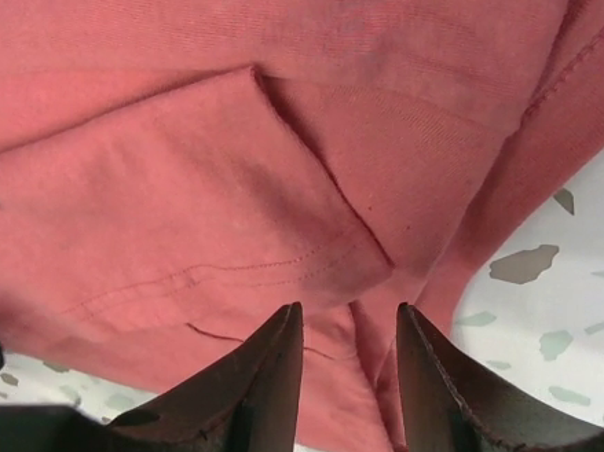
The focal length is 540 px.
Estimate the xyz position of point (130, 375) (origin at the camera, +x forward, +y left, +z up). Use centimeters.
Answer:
(26.6, 8.2, -7.2)

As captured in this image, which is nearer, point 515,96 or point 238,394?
point 238,394

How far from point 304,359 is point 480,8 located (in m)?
0.134

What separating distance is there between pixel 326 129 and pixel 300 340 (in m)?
0.053

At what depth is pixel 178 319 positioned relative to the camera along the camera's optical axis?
0.212m

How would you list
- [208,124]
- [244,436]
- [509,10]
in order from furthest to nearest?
[208,124] → [509,10] → [244,436]

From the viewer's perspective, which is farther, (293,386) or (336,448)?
(336,448)

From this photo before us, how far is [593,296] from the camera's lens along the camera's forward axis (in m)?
0.155

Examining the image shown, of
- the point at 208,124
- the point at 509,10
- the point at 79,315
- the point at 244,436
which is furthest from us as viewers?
the point at 79,315

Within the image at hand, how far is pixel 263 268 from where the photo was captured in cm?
17.1

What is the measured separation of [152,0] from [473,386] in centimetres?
11.0

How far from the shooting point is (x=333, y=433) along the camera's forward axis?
0.226 meters

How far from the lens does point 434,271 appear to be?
161 mm

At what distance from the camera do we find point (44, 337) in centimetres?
26.6

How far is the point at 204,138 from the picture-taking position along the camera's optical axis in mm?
149

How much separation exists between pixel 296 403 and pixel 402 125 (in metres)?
0.071

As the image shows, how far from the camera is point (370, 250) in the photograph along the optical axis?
0.511ft

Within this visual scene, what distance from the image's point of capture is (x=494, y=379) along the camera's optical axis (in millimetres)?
89

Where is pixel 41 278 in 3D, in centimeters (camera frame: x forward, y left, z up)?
(22.2, 10.2, -2.1)

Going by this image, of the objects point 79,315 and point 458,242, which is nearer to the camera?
point 458,242

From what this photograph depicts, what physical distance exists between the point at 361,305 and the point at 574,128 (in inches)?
3.48

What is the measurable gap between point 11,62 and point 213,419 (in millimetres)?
133

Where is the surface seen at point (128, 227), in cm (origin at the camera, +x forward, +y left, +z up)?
(18.7, 5.8, -0.1)
